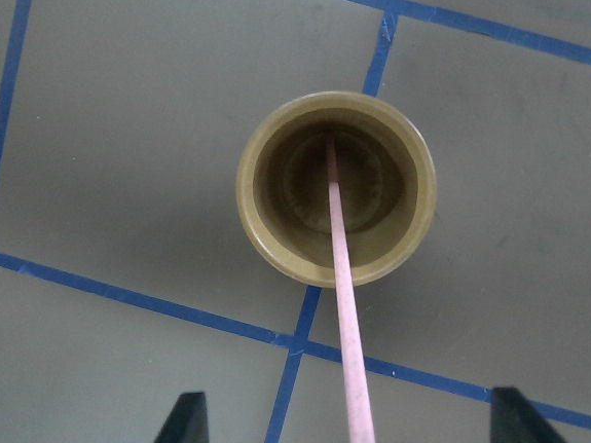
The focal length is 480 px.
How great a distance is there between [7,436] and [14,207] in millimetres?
176

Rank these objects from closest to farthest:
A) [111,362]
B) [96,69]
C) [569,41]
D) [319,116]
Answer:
[319,116] < [569,41] < [96,69] < [111,362]

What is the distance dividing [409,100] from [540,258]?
0.14 m

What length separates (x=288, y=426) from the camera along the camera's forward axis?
0.34m

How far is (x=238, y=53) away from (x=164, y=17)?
0.179 ft

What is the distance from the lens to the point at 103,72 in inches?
12.93

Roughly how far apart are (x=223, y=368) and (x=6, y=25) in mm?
279

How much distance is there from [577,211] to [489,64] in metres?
0.11

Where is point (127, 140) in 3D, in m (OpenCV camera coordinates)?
(-0.115, -0.056, 0.332)

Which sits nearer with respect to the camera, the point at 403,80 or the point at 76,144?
the point at 403,80

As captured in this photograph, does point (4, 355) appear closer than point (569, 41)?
No

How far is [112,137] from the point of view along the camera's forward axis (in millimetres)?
333

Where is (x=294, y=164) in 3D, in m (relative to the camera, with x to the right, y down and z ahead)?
(-0.001, -0.036, 0.309)

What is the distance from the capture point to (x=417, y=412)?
337 mm

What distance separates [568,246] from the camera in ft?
1.04

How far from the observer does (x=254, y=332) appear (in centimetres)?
33.9

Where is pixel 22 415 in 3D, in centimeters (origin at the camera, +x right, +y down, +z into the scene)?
(-20.6, 14.6, 36.1)

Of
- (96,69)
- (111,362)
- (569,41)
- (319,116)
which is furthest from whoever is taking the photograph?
(111,362)

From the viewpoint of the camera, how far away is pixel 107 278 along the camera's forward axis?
344 millimetres

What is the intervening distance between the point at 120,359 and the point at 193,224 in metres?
0.11

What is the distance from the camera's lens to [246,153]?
199 mm

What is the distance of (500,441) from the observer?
0.14m

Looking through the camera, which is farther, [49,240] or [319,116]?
[49,240]
